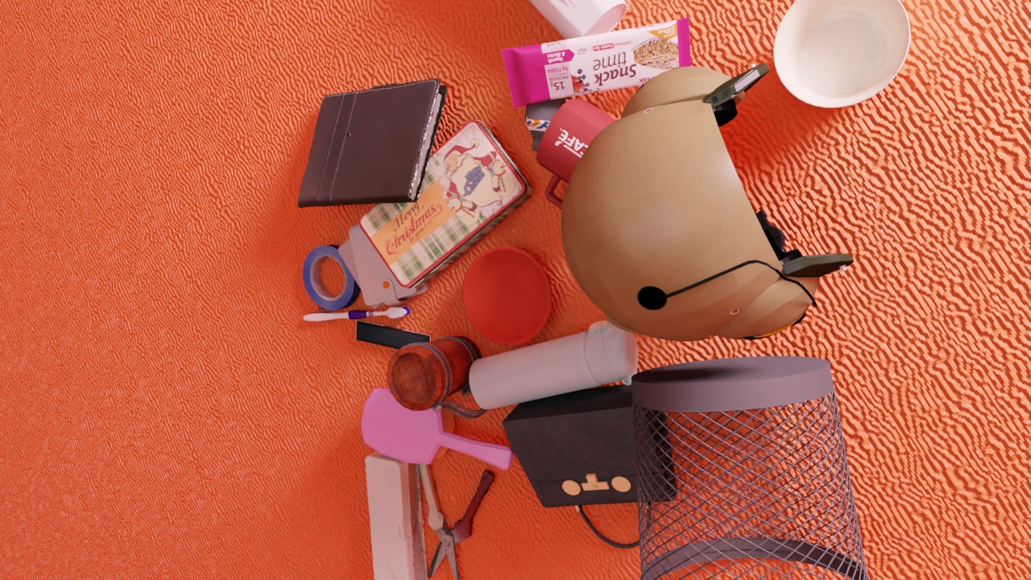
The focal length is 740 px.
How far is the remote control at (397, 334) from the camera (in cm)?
101.6
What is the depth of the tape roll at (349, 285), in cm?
104.7
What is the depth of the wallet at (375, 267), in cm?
99.3
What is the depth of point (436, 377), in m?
0.882
